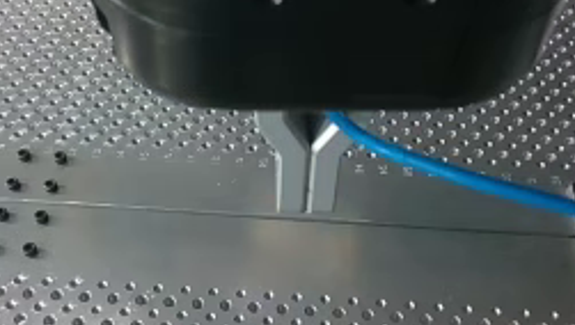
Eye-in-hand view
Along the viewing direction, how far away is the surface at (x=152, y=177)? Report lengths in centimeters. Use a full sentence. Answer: The camera's distance to the surface at (x=152, y=177) comes out to 55.9 centimeters.
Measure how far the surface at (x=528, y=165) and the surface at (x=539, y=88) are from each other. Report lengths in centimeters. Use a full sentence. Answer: Measured in 3D, the distance from the surface at (x=528, y=165) to the surface at (x=539, y=88) is 10.0 centimeters.
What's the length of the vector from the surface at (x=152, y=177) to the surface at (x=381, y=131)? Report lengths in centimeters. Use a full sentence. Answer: distance from the surface at (x=152, y=177) to the surface at (x=381, y=131) is roughly 20.0 centimeters
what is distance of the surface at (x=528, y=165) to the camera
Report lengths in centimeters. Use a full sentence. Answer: Looking through the camera, the surface at (x=528, y=165) is about 59.0 centimeters away.
